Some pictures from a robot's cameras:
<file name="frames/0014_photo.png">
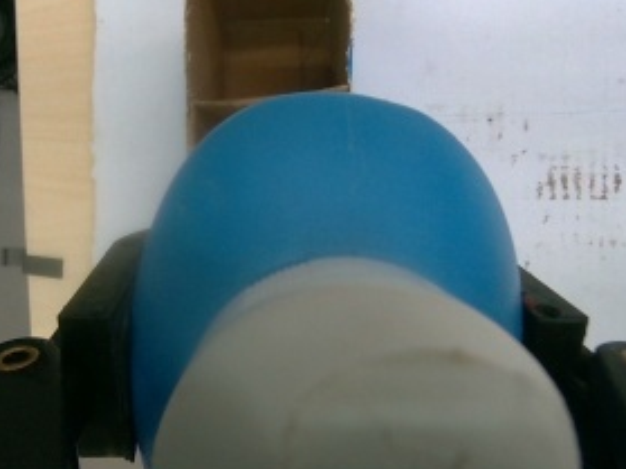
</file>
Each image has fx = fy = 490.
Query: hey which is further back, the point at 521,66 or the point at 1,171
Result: The point at 1,171.
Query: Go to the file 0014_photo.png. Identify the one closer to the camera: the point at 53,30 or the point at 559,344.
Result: The point at 559,344.
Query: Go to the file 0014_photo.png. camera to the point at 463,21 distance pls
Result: 17.1 inches.
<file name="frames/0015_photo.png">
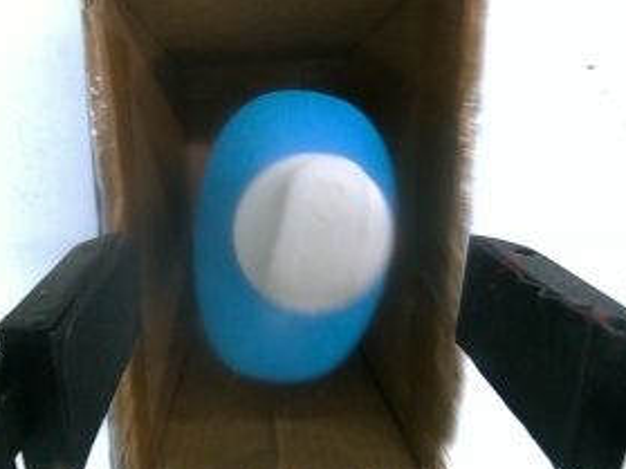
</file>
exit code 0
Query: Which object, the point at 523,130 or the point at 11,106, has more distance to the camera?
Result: The point at 523,130.
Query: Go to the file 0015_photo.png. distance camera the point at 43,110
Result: 11.4 inches.
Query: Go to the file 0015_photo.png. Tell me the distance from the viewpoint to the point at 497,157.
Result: 13.3 inches.
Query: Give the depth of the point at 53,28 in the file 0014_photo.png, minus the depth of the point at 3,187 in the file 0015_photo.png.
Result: 5.2 inches.
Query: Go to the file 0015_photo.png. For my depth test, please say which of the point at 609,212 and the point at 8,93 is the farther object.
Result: The point at 609,212.
